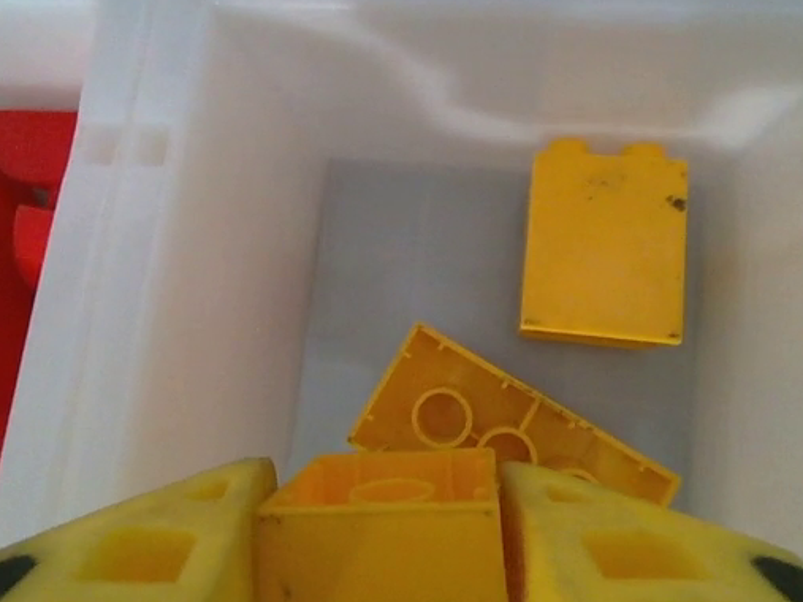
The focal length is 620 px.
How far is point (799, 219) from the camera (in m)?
0.104
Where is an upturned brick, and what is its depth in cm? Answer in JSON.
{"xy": [502, 431], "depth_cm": 13.3}
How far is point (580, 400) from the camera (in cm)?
15.4
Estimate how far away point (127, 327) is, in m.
0.094
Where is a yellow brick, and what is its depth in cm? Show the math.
Pixel: (384, 534)
Endpoints: (255, 554), (501, 545)
Size in the image = √((501 - 255)² + (554 - 545)²) = 246 px
Real size ≈ 2.9 cm
Depth = focal length · real size / size in the image = 620 · 2.9 / 246 = 7.3 cm
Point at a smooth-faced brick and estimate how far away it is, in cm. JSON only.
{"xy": [605, 246], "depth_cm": 12.7}
